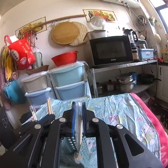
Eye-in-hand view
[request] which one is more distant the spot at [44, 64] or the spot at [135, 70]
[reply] spot at [135, 70]
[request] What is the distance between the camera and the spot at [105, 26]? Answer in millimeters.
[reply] 917
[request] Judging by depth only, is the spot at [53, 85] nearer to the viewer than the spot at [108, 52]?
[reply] No.
